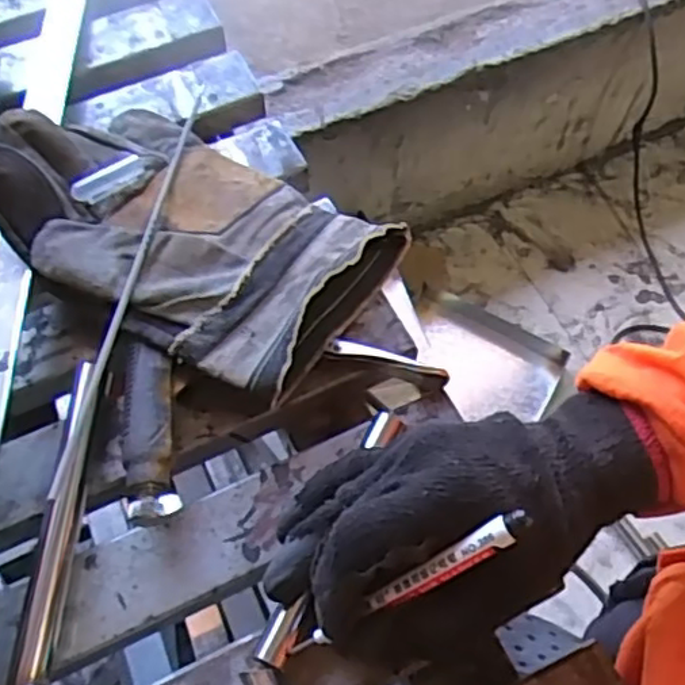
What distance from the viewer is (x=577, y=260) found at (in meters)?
1.552

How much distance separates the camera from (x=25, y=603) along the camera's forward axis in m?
0.377

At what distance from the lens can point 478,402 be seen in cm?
139.2

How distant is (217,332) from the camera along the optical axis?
41.5 cm

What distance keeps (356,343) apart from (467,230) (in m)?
1.180

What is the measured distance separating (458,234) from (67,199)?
3.864ft

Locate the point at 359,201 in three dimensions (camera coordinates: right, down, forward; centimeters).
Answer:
(3.1, -25.5, 140.4)

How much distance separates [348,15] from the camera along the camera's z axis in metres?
1.499

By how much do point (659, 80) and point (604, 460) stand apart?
147.6 centimetres

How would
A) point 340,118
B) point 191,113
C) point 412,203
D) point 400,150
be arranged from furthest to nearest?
point 412,203 > point 400,150 > point 340,118 > point 191,113

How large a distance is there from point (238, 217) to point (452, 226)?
3.810 feet

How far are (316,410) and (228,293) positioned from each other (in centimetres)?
8.7

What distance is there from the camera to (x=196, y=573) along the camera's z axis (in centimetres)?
38.5

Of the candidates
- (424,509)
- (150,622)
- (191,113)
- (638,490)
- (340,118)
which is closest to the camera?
(424,509)

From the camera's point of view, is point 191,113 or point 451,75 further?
point 451,75

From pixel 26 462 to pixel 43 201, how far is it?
0.148m

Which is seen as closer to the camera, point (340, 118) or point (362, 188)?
point (340, 118)

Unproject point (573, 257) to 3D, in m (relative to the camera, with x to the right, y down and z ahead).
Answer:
(0.464, -0.169, 1.554)

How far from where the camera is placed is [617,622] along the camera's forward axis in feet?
1.854

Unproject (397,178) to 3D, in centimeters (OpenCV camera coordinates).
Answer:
(10.0, -29.9, 141.6)

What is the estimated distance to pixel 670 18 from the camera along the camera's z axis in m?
1.406

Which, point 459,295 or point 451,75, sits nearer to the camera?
point 451,75

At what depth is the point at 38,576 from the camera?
1.256ft
